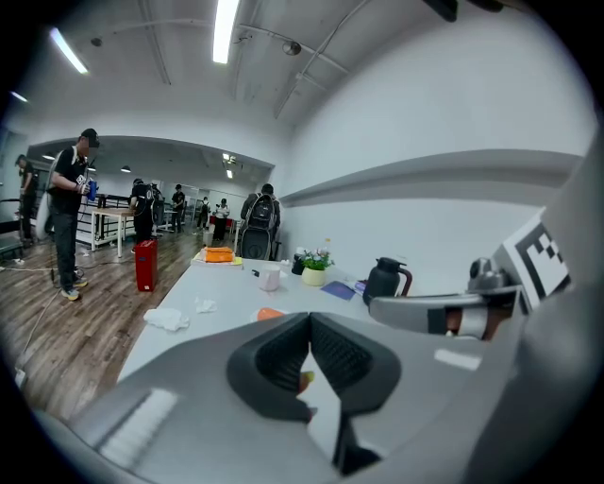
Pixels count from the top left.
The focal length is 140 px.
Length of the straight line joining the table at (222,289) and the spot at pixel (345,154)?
1.223m

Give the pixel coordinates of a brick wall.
I can't see the brick wall here.

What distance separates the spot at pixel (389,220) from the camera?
0.810m

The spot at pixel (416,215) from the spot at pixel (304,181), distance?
1.300m

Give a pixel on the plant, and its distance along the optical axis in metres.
(314,265), 0.707m

